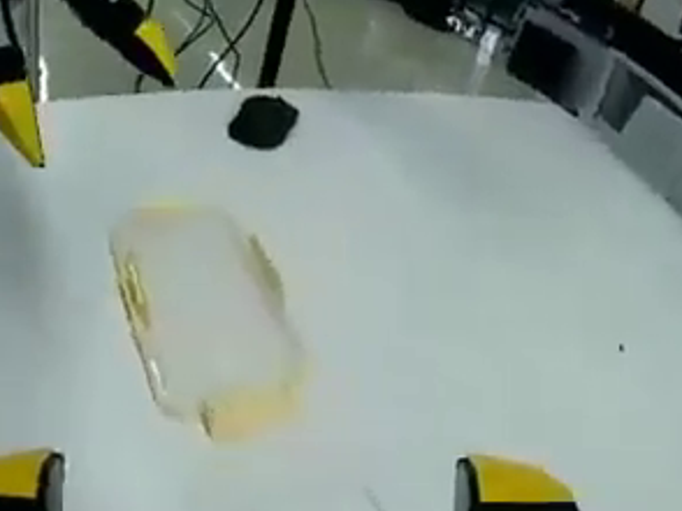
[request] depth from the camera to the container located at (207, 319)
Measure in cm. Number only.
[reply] 33.2
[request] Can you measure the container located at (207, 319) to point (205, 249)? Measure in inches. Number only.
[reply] 2.7
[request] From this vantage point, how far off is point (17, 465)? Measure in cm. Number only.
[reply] 8.2
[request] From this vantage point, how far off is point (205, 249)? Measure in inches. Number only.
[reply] 14.9
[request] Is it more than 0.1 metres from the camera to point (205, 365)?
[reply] Yes
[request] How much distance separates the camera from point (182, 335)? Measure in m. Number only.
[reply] 0.314
